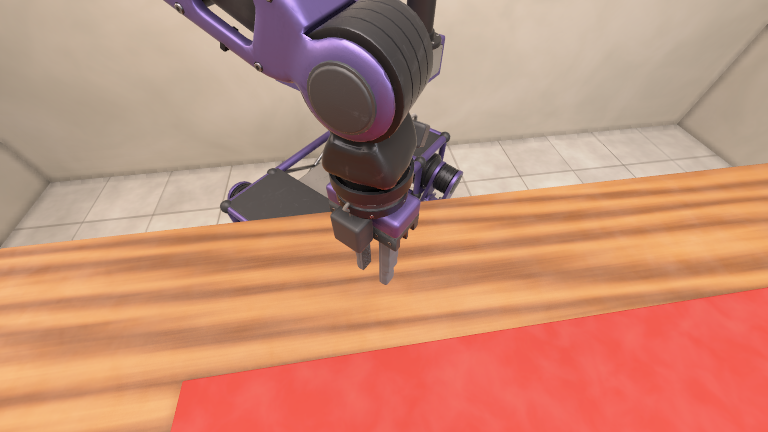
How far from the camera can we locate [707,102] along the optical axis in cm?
178.4

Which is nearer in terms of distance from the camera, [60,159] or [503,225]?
[503,225]

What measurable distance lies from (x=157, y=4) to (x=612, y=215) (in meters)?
1.560

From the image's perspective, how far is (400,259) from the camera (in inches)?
17.99

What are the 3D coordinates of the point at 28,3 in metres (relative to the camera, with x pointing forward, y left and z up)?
(1.023, 1.238, 0.740)

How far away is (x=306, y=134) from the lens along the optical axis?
159.6 cm

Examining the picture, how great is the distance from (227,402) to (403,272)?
0.872ft

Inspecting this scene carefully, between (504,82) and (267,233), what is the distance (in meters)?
1.517

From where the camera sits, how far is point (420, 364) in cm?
35.8

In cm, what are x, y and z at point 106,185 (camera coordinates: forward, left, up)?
(157.5, 148.8, 16.4)

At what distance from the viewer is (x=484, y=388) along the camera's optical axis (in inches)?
13.48

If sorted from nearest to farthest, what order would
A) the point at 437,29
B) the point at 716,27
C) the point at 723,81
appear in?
the point at 437,29, the point at 716,27, the point at 723,81

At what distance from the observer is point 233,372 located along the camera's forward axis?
1.172ft

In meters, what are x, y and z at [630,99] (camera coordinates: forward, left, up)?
(1.744, -1.464, 0.692)

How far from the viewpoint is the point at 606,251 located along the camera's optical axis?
1.537ft

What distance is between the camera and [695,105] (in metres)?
1.846

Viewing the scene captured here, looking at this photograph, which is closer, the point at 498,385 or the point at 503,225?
the point at 498,385

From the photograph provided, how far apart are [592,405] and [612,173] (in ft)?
5.759

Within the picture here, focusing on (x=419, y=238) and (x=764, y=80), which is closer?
(x=419, y=238)

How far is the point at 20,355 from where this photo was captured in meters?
0.368

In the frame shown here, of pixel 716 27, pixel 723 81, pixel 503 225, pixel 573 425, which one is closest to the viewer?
pixel 573 425

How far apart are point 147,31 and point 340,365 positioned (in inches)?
57.73

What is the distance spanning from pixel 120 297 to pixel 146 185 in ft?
4.911
